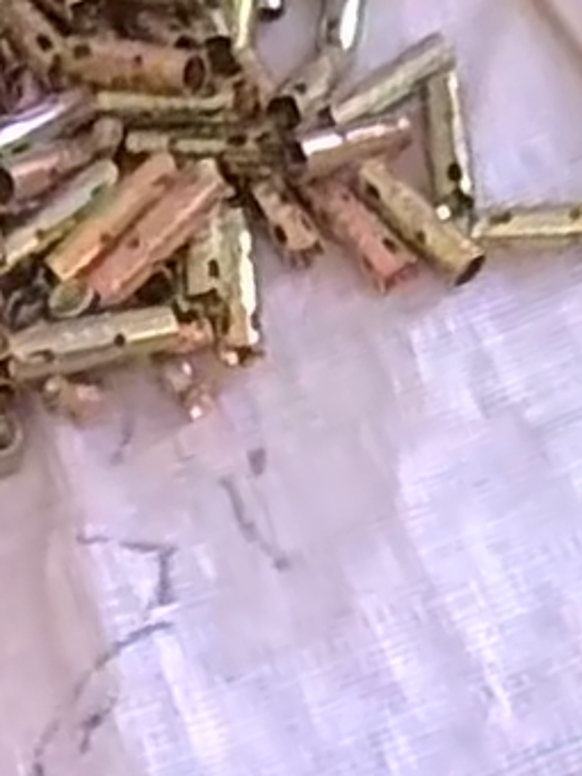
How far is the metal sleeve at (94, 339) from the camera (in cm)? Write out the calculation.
Endpoints: (8, 360), (181, 326)
Physical size ≈ 4.2 cm
Size in pixels = √((181 − 8)² + (360 − 326)²) = 176 px
Focal length ≈ 1460 px
Depth = focal length × physical size / size in pixels = 1460 × 4.2 / 176 = 34.8 cm
